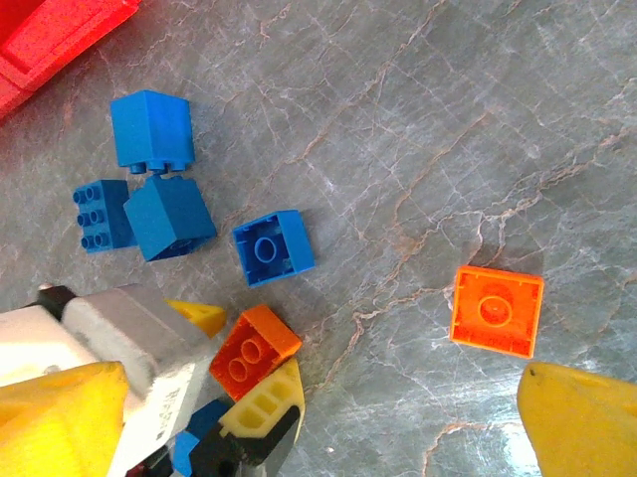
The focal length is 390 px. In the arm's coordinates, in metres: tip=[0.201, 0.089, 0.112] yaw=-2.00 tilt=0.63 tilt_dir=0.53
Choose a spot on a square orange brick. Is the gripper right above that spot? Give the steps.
Square orange brick: pixel (496, 310)
Where the gripper would land: (434, 290)
Error right in the image ≈ 0.028 m
Error up in the image ≈ -0.003 m
Image right, in the arm's axes = (cos(yaw), sin(yaw)) = (cos(-2.00), sin(-2.00)) = (-0.416, -0.909)
Image up, in the arm's axes = (-sin(yaw), cos(yaw)) = (0.909, -0.416)
Move = error right × image right + error up × image up = 0.028 × (-0.416, -0.909) + (-0.003) × (0.909, -0.416) = (-0.014, -0.024) m
Goal = tip + move = (0.201, 0.089) + (-0.014, -0.024) = (0.187, 0.065) m
Length of the move = √((-0.014)² + (-0.024)²) = 0.028 m
Lined up (within 0.02 m)? 0.028 ≥ 0.02, so no
